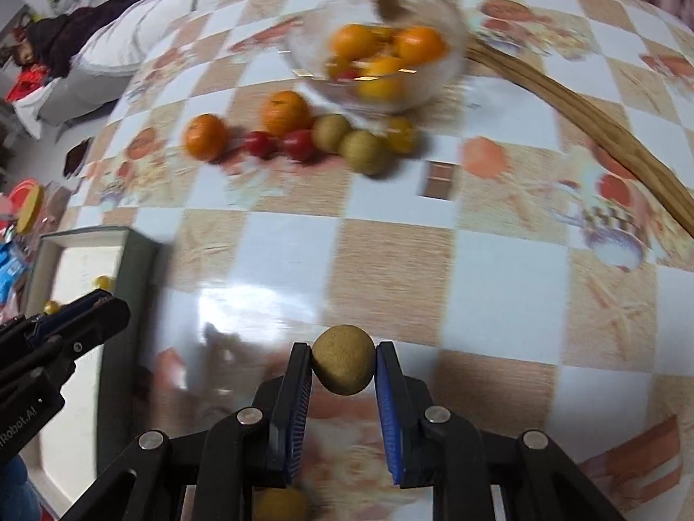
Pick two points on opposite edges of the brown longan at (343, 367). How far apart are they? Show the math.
Actual span: about 2.6 cm
Edges: (343, 325), (343, 395)
Span in pixels = 395 - 325 = 70 px
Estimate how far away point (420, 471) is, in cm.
6.3
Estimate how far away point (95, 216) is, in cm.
28.1
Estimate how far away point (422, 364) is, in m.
0.155
